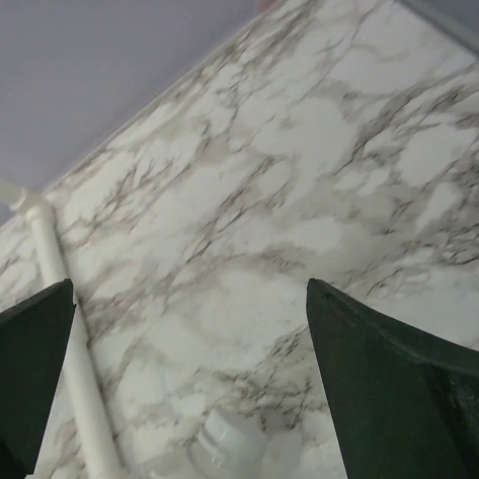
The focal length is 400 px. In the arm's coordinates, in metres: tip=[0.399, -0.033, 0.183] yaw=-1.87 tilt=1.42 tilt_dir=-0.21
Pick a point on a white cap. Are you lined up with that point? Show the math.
White cap: pixel (235, 443)
Going straight down, the gripper lands at: (327, 368)
Error right in the picture: about -0.043 m
Error up in the picture: about -0.046 m
Picture right, in the arm's axes = (cos(yaw), sin(yaw)) = (cos(-1.87), sin(-1.87)) = (-0.295, -0.956)
Picture up, in the arm's axes = (-sin(yaw), cos(yaw)) = (0.956, -0.295)
Move = error right * picture right + error up * picture up = -0.043 * (-0.295, -0.956) + (-0.046) * (0.956, -0.295) = (-0.031, 0.055) m
Goal = tip + move = (0.399, -0.033) + (-0.031, 0.055) = (0.368, 0.022) m
Distance to move = sqrt((-0.031)^2 + 0.055^2) = 0.063 m
Lined up (within 0.02 m)? 0.063 >= 0.02, so no
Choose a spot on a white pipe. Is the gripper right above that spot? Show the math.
White pipe: pixel (93, 428)
Going straight down, the gripper lands at: (327, 368)
Error right in the picture: about -0.198 m
Error up in the picture: about -0.029 m
Picture right, in the arm's axes = (cos(yaw), sin(yaw)) = (cos(-1.87), sin(-1.87)) = (-0.295, -0.956)
Picture up, in the arm's axes = (-sin(yaw), cos(yaw)) = (0.956, -0.295)
Move = error right * picture right + error up * picture up = -0.198 * (-0.295, -0.956) + (-0.029) * (0.956, -0.295) = (0.031, 0.198) m
Goal = tip + move = (0.399, -0.033) + (0.031, 0.198) = (0.430, 0.165) m
Distance to move = sqrt(0.031^2 + 0.198^2) = 0.200 m
Lined up (within 0.02 m)? 0.200 >= 0.02, so no
